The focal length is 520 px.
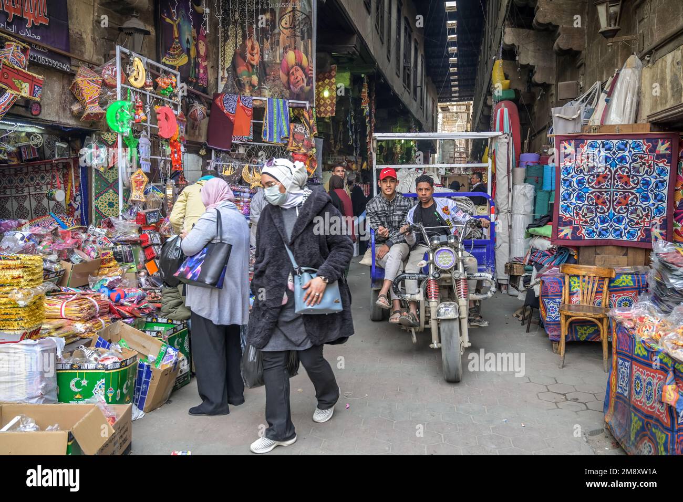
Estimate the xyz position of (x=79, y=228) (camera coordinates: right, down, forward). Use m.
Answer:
(-3.00, -0.25, 5.88)

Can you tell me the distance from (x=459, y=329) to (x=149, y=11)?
6.24 meters

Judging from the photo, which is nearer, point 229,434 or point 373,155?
point 229,434

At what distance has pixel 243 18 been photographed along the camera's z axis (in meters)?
8.96

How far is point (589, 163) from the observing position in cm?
538

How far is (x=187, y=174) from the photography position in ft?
27.9

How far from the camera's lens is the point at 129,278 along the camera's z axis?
5645 millimetres

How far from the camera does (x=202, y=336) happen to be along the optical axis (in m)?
3.92

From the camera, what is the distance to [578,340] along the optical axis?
5340mm

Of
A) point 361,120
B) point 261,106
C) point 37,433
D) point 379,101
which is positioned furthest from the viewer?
point 379,101

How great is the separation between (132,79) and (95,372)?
4.20m

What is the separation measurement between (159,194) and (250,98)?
3.08m

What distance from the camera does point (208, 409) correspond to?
3945mm

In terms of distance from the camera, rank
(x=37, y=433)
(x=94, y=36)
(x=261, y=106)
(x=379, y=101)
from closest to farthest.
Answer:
(x=37, y=433) → (x=94, y=36) → (x=261, y=106) → (x=379, y=101)

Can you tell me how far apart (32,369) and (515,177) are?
8.10 meters

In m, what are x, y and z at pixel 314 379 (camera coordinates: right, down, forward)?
(-0.19, 0.90, 3.61)

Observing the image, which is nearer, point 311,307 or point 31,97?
point 311,307

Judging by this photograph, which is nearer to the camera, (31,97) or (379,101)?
(31,97)

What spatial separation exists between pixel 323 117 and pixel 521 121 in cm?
472

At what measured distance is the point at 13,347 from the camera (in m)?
3.35

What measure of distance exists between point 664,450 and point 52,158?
22.9 ft

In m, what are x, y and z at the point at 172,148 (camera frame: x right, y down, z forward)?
(-2.38, -1.43, 7.23)

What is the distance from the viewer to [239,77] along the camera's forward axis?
9.06m
